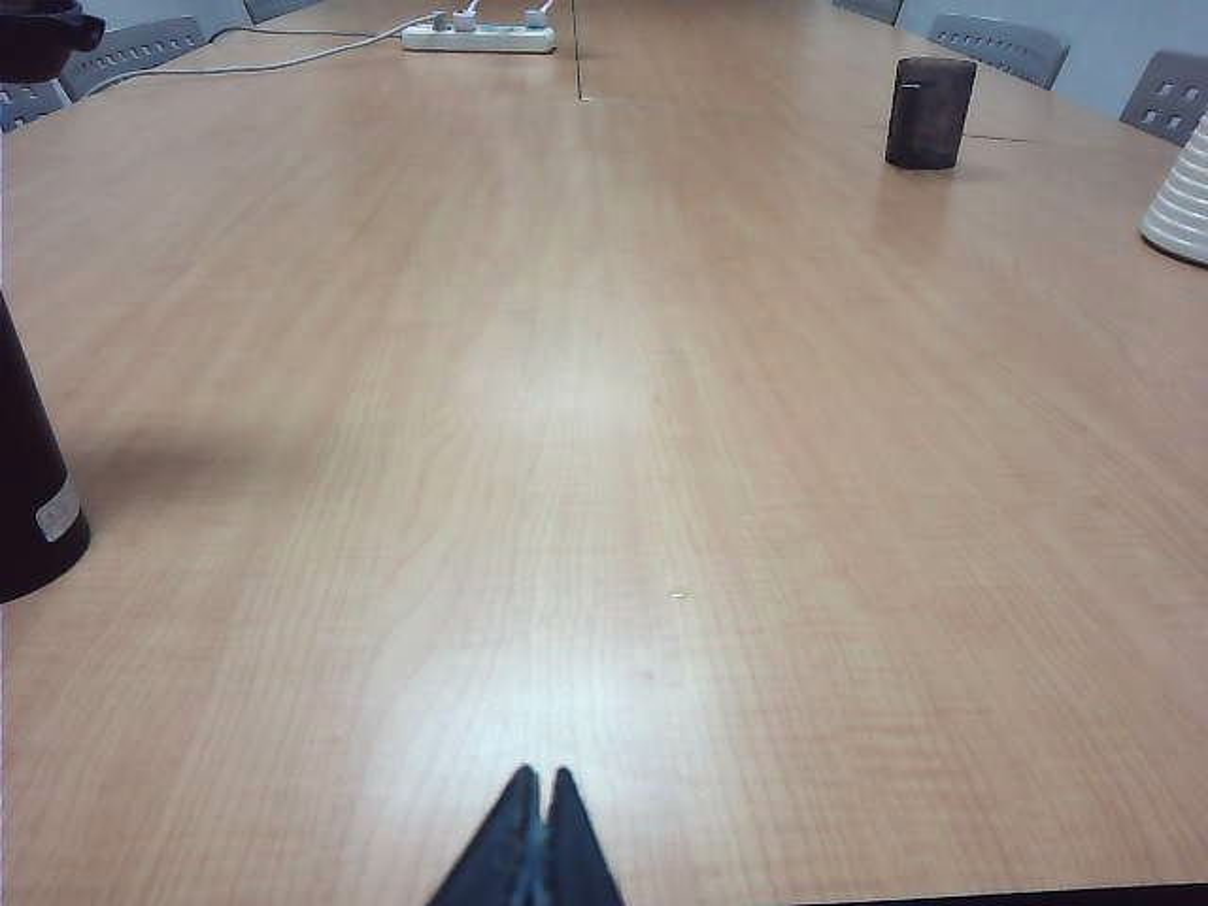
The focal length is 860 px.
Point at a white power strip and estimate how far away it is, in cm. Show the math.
Location: (487, 38)
Edges: (402, 38), (553, 38)
Apparent span = 553 - 402 = 151 px
Physical span ≈ 26.9 cm
Depth = focal length * physical span / apparent span = 860 * 26.9 / 151 = 153.2 cm
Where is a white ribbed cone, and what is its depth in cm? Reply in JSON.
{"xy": [1176, 218], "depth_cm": 62.9}
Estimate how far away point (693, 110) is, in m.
1.121
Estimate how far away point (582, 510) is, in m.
0.360
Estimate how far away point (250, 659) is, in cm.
28.8
